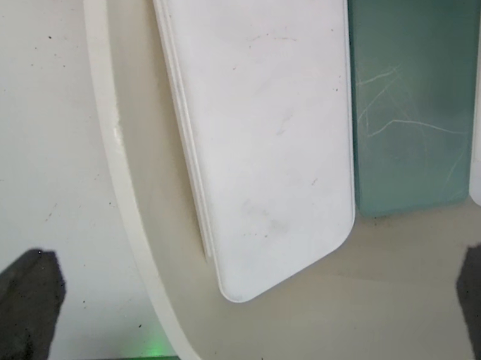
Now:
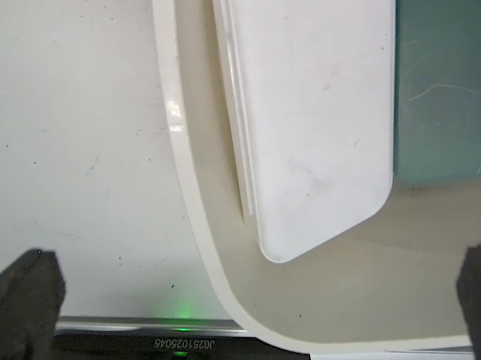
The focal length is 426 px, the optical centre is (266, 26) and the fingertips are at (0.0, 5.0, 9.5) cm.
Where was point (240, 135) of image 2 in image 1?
[195, 182]
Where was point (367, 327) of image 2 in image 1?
out of view
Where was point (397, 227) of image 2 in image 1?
[362, 258]
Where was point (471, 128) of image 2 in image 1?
[429, 159]
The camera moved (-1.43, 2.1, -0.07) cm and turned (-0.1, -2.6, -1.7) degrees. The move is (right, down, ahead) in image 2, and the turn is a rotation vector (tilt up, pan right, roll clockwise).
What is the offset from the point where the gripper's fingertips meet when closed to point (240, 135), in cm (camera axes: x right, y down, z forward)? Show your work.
In image 1: (195, 182)
Lens distortion: small
Without the rotation = (195, 182) rotated by (0.1, 2.6, 1.7) degrees = (210, 178)
Disparity in y = 178 - 135 = 43 px
Pixels from centre = 178 - 26 = 152 px
Depth = (focal length × move down - pixels from centre × move ahead) / disparity = (426 × 2.1 - 152 × (-0.07)) / 43 = (894.6 - (-10.64)) / 43 = 905.24 / 43 = 21.1 cm
Right of the camera ≈ -1.3 cm
Down from the camera ≈ 5.1 cm
From the fingertips = (right, down, depth) - fingertips = (-1.3, 5.1, 21.1) - (0.0, 5.0, 9.5) = (-1.3, 0.1, 11.6) cm
Between the fingers? no
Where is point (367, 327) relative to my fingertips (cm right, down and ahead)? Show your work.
In image 1: out of view, so can't triangulate
Estimated depth ≈ 22.4 cm
Right of the camera ≈ 5.3 cm
Down from the camera ≈ 14.9 cm
From the fingertips = (right, down, depth) - fingertips = (5.3, 14.9, 22.4) - (0.0, 5.0, 9.5) = (5.3, 9.9, 12.9) cm
Between the fingers? no
